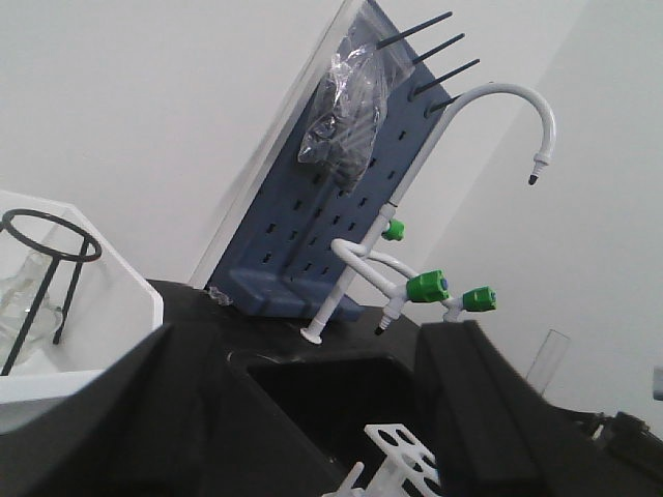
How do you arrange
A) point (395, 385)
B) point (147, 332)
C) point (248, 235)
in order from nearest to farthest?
point (147, 332) → point (248, 235) → point (395, 385)

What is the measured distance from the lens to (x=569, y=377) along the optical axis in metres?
1.27

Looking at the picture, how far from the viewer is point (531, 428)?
79 mm

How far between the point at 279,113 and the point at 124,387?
741mm

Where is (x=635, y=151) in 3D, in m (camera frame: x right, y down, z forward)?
(0.770, -0.184, 1.258)

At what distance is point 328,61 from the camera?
0.77 m

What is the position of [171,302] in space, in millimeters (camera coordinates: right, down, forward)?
(-217, 111, 740)

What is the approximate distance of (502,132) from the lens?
1.44 metres

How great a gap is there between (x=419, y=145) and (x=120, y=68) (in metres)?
0.67

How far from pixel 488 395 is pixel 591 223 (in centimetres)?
136.7

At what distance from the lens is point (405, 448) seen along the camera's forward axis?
0.49 meters

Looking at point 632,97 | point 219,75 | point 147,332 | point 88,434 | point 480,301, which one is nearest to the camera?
point 88,434

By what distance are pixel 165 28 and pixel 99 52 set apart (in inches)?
3.23

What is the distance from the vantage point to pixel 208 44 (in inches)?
25.55

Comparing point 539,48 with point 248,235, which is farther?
point 539,48

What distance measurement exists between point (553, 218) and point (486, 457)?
4.591ft

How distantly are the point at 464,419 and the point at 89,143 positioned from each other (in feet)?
2.00

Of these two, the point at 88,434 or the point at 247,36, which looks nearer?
the point at 88,434

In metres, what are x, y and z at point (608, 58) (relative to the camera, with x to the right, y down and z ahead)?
(0.739, -0.433, 1.319)

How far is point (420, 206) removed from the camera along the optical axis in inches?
51.72

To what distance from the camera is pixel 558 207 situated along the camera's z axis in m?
1.34

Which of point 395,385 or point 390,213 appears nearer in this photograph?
point 390,213

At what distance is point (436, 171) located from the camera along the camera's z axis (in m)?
1.28
